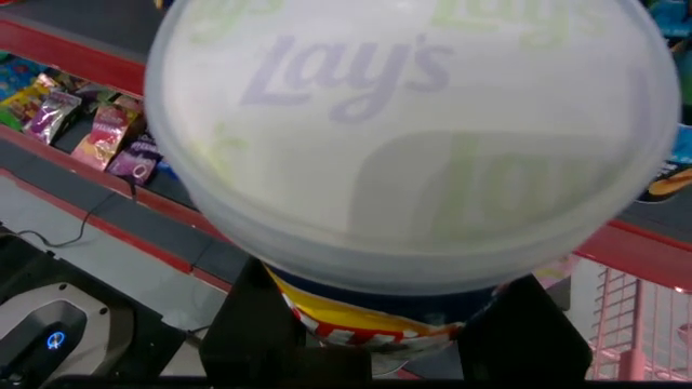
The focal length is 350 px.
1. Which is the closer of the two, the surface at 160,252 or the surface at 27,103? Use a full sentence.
Weighing the surface at 160,252 against the surface at 27,103 for camera distance, the nearer is the surface at 27,103.
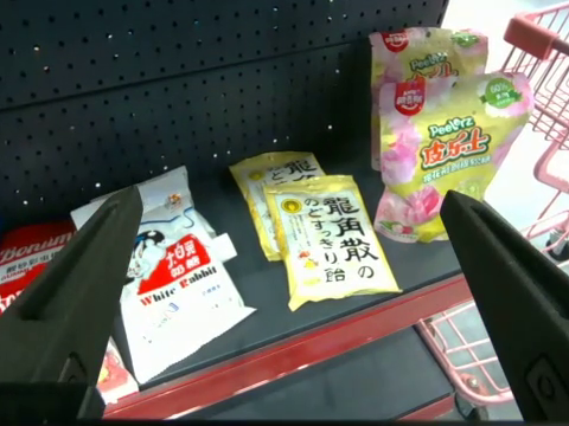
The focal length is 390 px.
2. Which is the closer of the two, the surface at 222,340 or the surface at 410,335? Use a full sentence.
Weighing the surface at 222,340 against the surface at 410,335 for camera distance, the nearer is the surface at 222,340.
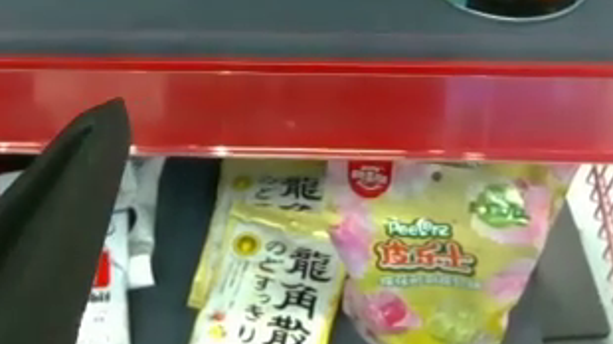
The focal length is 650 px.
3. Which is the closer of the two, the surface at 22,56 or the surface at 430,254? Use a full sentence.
Weighing the surface at 22,56 against the surface at 430,254 for camera distance, the nearer is the surface at 22,56.
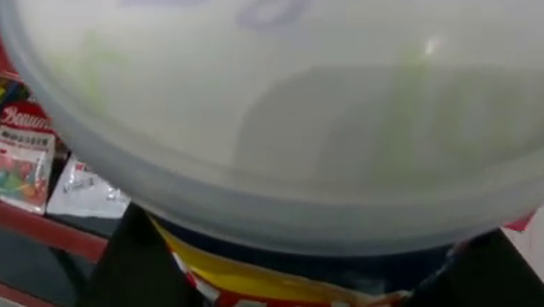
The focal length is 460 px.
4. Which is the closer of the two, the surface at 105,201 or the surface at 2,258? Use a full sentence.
Weighing the surface at 105,201 against the surface at 2,258 for camera distance, the nearer is the surface at 105,201.
